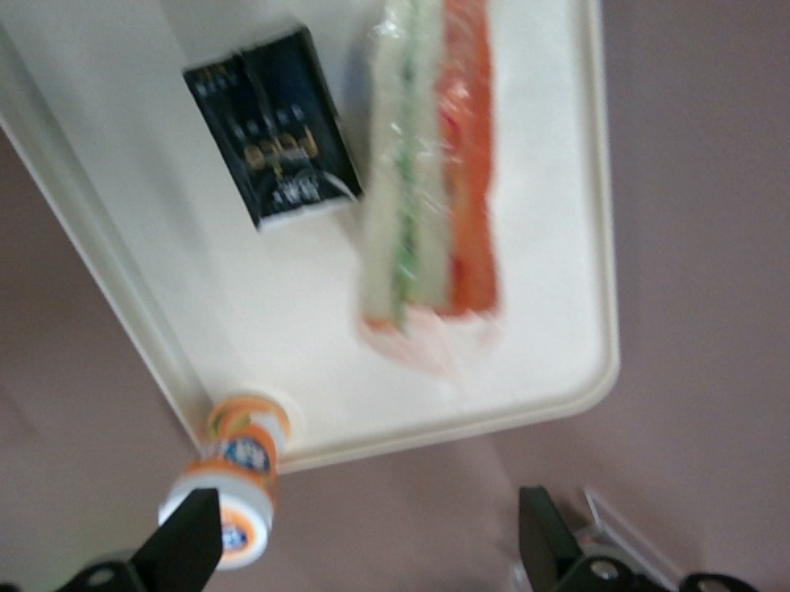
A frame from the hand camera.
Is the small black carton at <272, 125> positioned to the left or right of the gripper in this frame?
Left
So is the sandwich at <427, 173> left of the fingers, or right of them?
Right
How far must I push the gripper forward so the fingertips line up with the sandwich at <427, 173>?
0.057 m
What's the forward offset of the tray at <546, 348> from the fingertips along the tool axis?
0.156 m
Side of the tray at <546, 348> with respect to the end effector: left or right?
Right
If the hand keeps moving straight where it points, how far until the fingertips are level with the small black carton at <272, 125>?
0.075 m
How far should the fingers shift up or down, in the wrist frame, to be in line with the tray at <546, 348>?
Up 0.014 m
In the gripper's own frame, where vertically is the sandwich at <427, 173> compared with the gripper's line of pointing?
Up 0.103 m
